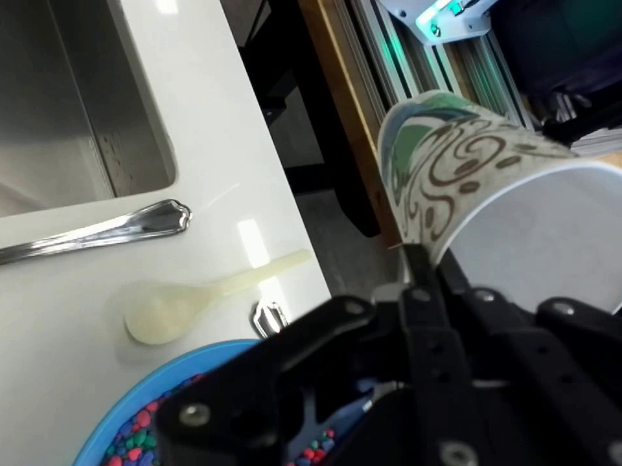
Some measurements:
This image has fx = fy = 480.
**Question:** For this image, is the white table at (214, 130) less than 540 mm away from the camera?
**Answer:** Yes

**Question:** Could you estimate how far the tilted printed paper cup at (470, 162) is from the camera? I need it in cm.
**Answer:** 15.5 cm, roughly.

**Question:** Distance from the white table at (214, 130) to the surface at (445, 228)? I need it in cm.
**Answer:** Just about 26.8 cm.

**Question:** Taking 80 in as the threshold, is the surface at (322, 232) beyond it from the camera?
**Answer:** No

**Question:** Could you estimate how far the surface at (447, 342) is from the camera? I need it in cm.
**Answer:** 9.8 cm.

